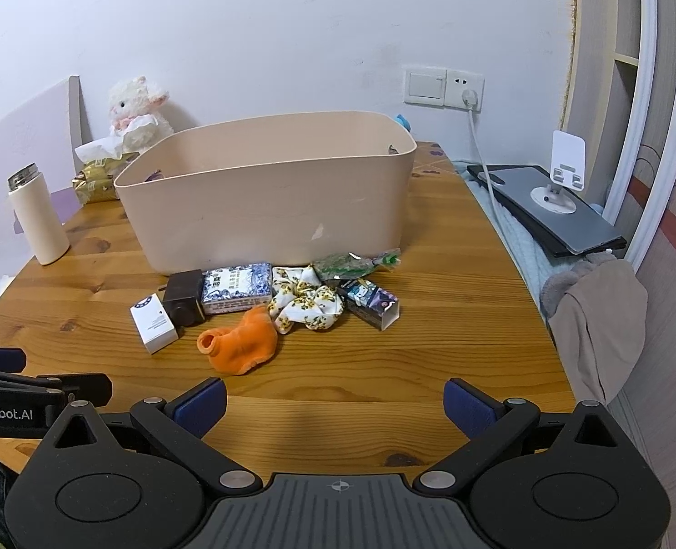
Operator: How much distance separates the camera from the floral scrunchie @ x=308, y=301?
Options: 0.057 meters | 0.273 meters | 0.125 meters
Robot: 0.273 meters
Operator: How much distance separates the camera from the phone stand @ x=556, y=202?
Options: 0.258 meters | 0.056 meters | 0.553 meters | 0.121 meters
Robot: 0.553 meters
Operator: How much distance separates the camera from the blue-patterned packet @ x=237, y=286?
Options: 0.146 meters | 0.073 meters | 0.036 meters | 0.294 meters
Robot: 0.294 meters
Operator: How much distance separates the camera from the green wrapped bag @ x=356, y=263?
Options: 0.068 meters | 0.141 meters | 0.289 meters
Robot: 0.289 meters
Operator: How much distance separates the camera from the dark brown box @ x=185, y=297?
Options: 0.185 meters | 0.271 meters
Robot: 0.271 meters
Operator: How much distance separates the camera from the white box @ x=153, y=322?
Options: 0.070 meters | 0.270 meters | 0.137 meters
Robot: 0.270 meters
